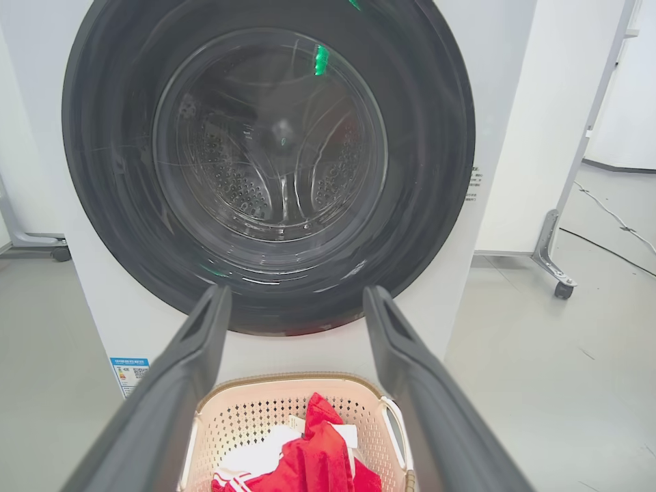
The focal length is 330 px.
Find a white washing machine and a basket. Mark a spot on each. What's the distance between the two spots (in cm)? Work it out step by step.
White washing machine: pixel (268, 132), depth ≈ 43.9 cm
Basket: pixel (250, 404), depth ≈ 50.8 cm
Gap in the image plane ≈ 39.4 cm
Depth gap = 50.8 − 43.9 = 6.9 cm
Straight-line distance = √(gap in the image plane² + depth gap²) = √(39.4² + 6.9²) = 40.0 cm
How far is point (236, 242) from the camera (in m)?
0.490
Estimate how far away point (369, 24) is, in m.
0.326
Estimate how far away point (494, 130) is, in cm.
39.4
